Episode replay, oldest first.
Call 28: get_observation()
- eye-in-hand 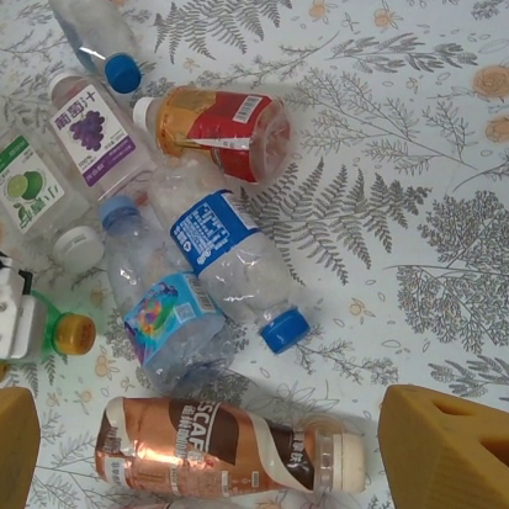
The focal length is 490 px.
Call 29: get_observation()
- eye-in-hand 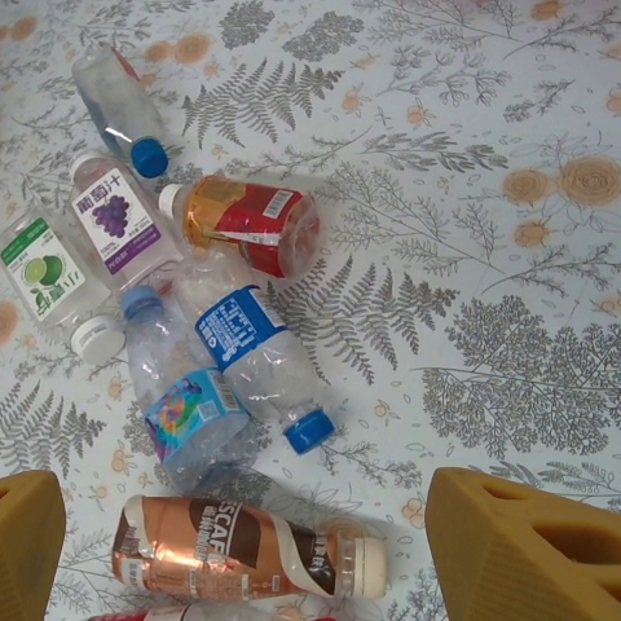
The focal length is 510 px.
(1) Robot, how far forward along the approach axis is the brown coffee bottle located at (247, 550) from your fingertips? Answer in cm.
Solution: ~13.4 cm
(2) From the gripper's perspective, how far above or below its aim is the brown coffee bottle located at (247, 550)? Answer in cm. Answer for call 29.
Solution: down: 18.5 cm
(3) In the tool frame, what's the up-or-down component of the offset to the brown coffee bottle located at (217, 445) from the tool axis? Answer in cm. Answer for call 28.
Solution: down: 16.7 cm
